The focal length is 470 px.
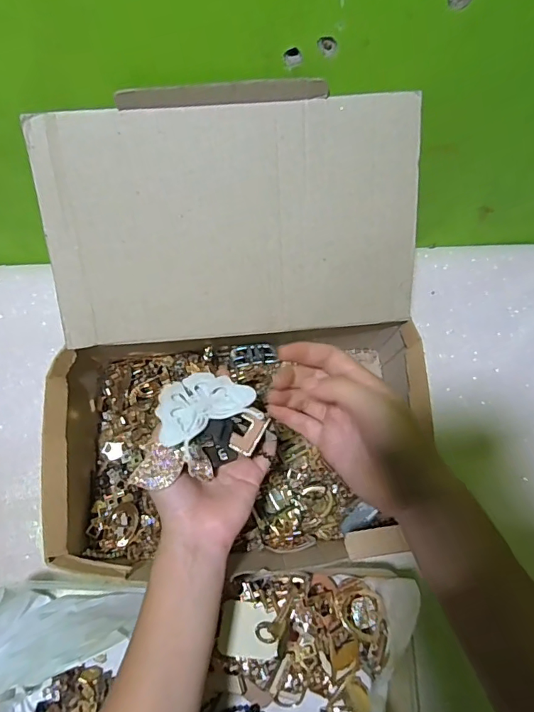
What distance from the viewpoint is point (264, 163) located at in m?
0.39

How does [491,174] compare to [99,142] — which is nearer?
[99,142]

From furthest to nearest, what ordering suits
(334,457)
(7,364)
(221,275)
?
1. (7,364)
2. (221,275)
3. (334,457)

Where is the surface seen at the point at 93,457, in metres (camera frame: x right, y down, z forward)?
(-0.180, 0.105, 0.489)

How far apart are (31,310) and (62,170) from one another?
227 millimetres

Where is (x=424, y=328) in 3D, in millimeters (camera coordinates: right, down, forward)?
(186, -32, 557)

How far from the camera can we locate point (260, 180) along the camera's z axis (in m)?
0.39

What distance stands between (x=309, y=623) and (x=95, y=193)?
0.41 meters

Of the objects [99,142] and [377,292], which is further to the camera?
[377,292]

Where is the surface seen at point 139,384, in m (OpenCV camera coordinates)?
(-0.136, 0.030, 0.502)

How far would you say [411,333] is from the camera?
44.2 cm

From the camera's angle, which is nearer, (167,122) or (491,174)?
(167,122)

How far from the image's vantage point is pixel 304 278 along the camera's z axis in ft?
1.39

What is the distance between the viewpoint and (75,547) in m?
0.42

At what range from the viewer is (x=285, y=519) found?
45.3 cm

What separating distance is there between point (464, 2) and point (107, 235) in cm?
30.9

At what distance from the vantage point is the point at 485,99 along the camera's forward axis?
0.40 m

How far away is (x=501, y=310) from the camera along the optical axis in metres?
0.56

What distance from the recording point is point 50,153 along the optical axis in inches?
14.77

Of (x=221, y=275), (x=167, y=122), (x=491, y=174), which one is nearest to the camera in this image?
(x=167, y=122)

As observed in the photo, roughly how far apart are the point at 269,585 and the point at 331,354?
234 millimetres

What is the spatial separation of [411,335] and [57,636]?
395 mm

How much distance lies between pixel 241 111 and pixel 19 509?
1.427 feet
